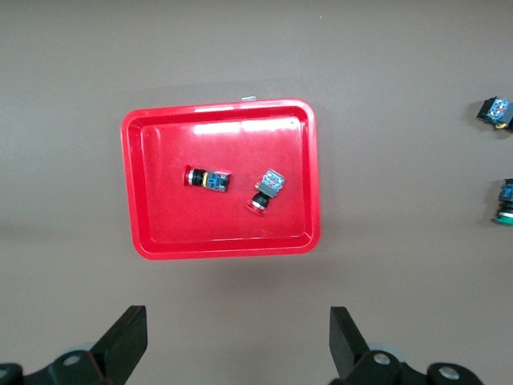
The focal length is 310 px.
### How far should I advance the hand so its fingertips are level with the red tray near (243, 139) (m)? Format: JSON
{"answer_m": 0.395}

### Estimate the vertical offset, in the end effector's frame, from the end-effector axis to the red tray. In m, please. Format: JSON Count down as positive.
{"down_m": -0.126}

